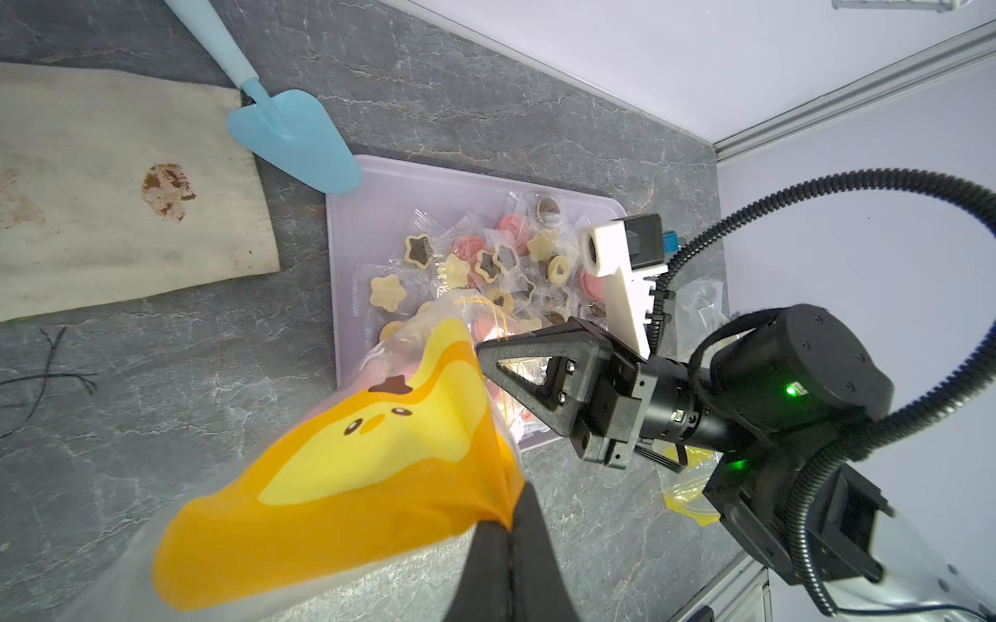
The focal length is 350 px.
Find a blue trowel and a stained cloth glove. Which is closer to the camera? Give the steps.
Blue trowel: pixel (293, 137), depth ≈ 27.3 cm
Stained cloth glove: pixel (107, 188), depth ≈ 21.6 cm
Depths: 21.6 < 27.3
Answer: stained cloth glove
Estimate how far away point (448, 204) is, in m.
0.344
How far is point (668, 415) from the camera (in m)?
0.224
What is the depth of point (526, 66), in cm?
42.4
